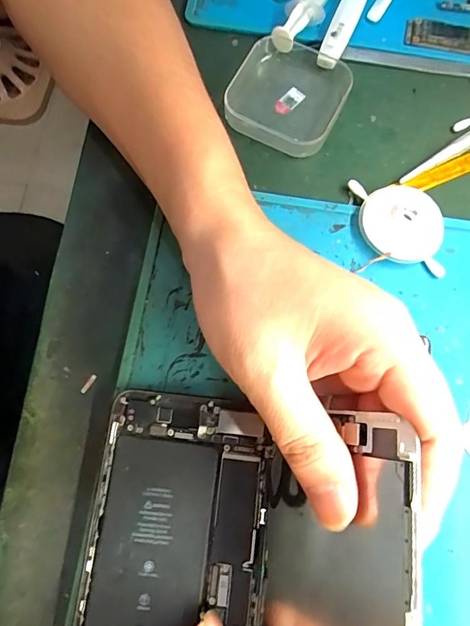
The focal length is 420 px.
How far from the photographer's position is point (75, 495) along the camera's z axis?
199 mm

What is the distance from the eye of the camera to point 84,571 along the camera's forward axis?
18.4 cm

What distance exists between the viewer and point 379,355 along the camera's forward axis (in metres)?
0.138

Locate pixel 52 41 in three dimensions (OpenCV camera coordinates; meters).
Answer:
(-0.094, -0.141, 0.218)

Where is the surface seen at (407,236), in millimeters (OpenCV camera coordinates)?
(90, -40, 219)

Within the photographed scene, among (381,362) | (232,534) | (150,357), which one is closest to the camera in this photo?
(381,362)

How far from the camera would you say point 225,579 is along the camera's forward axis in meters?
0.184

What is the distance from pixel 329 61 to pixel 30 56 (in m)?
1.103

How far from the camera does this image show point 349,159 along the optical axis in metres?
0.248

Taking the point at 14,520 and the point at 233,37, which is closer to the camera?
the point at 14,520

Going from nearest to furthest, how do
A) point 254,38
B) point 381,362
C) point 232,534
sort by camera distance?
point 381,362 → point 232,534 → point 254,38

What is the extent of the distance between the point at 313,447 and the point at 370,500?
28 mm

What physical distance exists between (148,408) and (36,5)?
211mm

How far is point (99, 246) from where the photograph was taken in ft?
0.756

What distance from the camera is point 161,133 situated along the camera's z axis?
18.0 centimetres

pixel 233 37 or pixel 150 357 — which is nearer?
pixel 150 357

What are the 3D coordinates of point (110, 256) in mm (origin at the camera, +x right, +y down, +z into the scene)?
(-68, -31, 229)

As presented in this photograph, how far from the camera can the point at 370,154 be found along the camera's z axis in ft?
0.812

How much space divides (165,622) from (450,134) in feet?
0.954

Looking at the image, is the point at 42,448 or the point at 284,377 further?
the point at 42,448

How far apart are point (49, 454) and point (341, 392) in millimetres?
140

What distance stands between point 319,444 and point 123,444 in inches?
3.84

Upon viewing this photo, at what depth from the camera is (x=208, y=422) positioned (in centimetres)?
20.0
